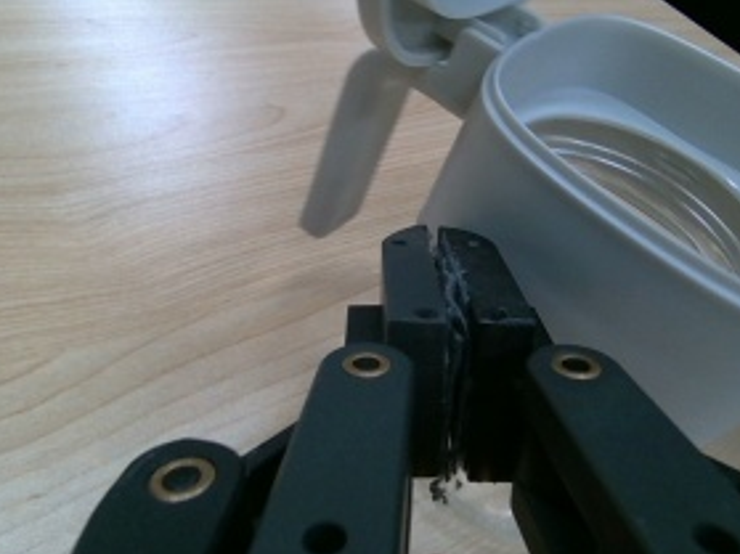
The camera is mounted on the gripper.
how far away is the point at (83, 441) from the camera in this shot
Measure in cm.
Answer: 14cm or so.
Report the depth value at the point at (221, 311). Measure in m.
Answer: I'd say 0.18m.
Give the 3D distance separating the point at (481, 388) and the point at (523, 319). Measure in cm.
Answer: Best guess: 1cm.
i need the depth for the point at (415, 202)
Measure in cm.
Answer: It's 23cm away.
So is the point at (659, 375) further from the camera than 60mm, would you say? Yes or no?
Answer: Yes
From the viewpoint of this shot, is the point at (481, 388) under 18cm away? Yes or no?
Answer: Yes
